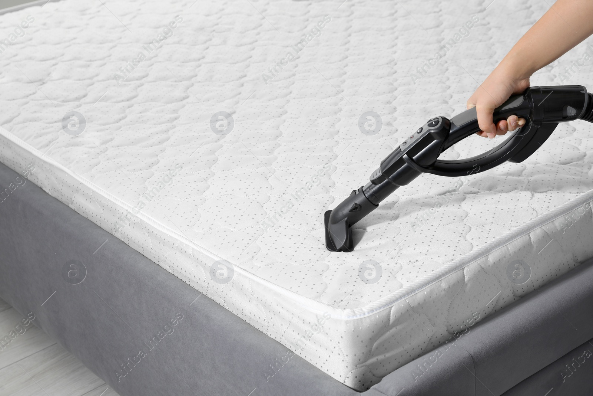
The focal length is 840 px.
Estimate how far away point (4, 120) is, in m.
1.812
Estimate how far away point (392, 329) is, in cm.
123.8
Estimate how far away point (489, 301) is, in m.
1.328
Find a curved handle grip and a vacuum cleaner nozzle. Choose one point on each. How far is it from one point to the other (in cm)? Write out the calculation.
Curved handle grip: at (496, 154), depth ≈ 144.3 cm
Vacuum cleaner nozzle: at (345, 221), depth ≈ 137.3 cm
Difference across the image ≈ 28.7 cm
Depth difference = 144.3 - 137.3 = 7.0 cm
Distance = √(difference across the image² + depth difference²) = √(28.7² + 7.0²) = 29.5 cm
